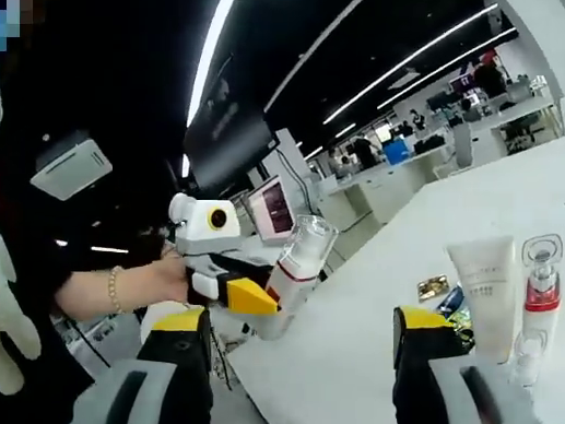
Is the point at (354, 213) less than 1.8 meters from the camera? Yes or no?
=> no
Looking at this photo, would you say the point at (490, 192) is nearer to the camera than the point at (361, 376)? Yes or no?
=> no
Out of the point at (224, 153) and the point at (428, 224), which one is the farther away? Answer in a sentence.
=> The more distant is the point at (224, 153).
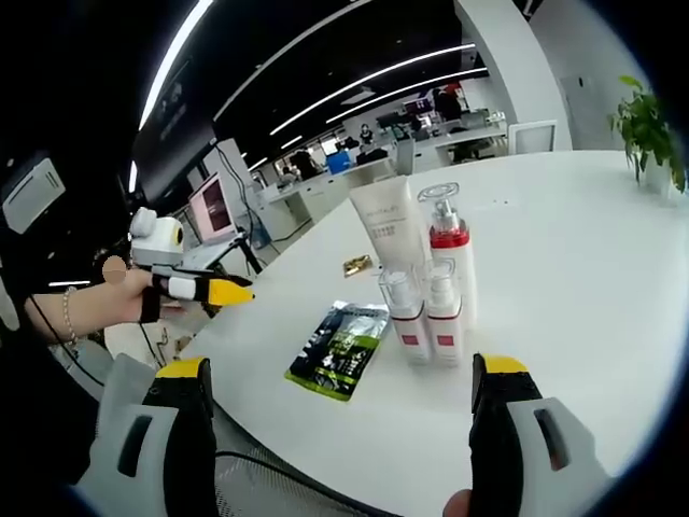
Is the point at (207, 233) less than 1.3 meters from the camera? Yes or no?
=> yes
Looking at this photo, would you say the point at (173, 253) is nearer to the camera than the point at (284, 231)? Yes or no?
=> yes
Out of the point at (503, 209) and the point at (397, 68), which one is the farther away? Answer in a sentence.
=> The more distant is the point at (397, 68).
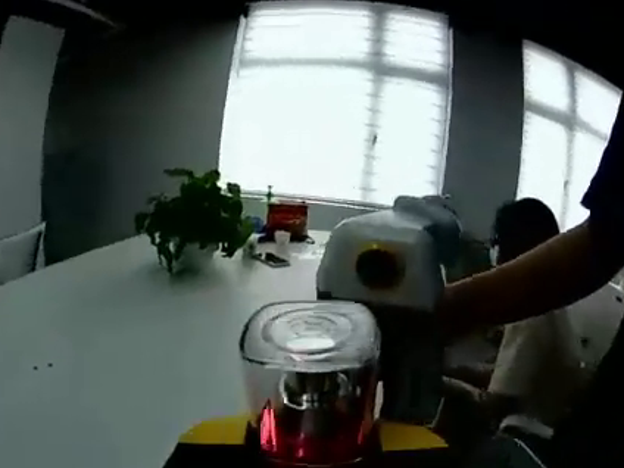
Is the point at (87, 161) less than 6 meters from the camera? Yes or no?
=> yes
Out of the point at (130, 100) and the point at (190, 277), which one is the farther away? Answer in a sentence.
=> The more distant is the point at (130, 100).
